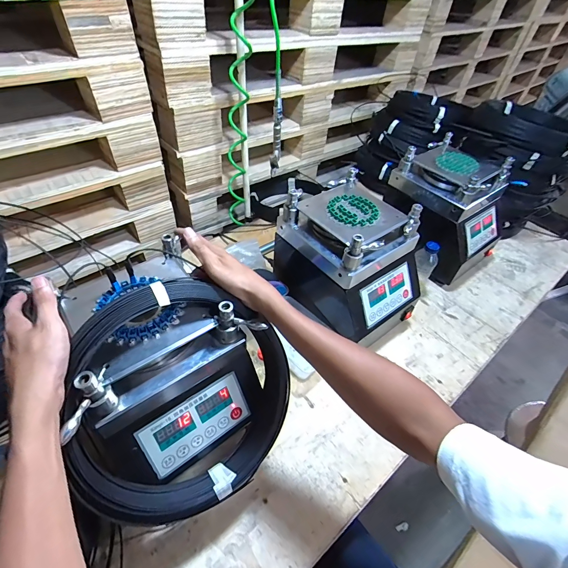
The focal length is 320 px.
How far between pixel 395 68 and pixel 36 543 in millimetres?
1504

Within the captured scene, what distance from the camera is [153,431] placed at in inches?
16.88

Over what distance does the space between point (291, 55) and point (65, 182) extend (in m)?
0.723

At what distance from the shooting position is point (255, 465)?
0.467 m

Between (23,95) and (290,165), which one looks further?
(290,165)

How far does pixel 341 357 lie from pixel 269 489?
1.060 feet

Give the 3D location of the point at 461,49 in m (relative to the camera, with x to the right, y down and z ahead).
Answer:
(0.784, -1.033, 1.418)

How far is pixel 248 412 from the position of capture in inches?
20.03

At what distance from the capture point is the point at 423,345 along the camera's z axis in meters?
0.771

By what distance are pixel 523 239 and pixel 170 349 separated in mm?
1198

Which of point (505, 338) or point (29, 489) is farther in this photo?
point (505, 338)

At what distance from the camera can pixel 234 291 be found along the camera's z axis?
42.9cm

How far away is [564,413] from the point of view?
2.731ft

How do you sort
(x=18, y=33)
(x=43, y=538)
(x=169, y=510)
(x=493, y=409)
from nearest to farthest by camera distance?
(x=43, y=538)
(x=169, y=510)
(x=18, y=33)
(x=493, y=409)

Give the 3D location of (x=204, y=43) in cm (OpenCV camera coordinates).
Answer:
(-18.5, -56.4, 75.3)

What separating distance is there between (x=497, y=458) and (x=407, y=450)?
0.336 feet

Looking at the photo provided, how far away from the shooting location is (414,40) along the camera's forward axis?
1.195m

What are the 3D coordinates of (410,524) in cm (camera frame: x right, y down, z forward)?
(45.8, 87.0, 116.1)

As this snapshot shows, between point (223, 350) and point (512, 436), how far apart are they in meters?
1.194

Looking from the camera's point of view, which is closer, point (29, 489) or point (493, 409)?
point (29, 489)

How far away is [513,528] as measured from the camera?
0.780 ft

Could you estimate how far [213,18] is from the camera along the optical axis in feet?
3.545

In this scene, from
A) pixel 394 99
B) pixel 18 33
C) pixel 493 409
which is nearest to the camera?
pixel 18 33
